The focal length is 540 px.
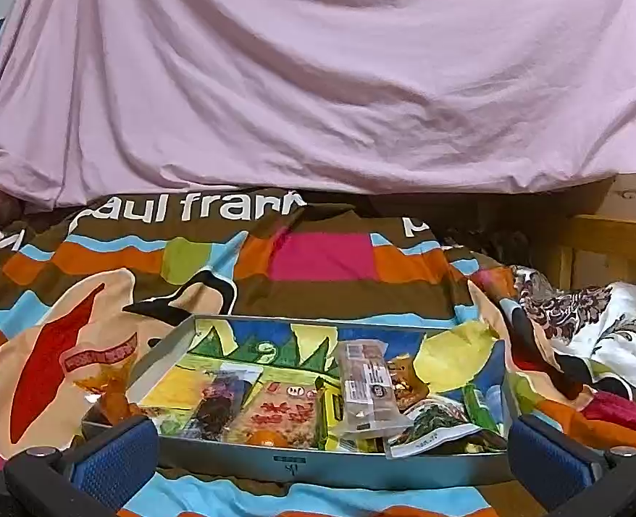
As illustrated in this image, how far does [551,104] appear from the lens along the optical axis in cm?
75.7

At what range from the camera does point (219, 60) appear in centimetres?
92.4

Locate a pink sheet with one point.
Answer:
(363, 44)

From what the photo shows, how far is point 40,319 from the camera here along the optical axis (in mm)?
574

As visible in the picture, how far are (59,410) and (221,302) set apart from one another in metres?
0.263

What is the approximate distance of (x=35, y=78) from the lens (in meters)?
0.940

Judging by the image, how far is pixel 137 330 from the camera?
0.577m

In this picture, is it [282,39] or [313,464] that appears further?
[282,39]

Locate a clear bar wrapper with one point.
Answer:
(363, 388)

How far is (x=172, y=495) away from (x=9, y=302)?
38.8 centimetres

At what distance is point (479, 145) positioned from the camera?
0.787m

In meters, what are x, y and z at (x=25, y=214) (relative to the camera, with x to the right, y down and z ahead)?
(-0.565, -0.091, 0.939)

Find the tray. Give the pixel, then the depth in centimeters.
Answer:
(298, 468), 36.3 centimeters

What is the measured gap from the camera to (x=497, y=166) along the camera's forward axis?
783mm

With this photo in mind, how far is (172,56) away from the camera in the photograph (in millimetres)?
954

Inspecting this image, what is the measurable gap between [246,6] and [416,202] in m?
0.468

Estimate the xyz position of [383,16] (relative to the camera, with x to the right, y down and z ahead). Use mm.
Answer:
(106, -404, 835)

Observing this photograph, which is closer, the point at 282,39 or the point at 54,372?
the point at 54,372

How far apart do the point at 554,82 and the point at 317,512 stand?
71.1cm

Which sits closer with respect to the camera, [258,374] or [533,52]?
[258,374]
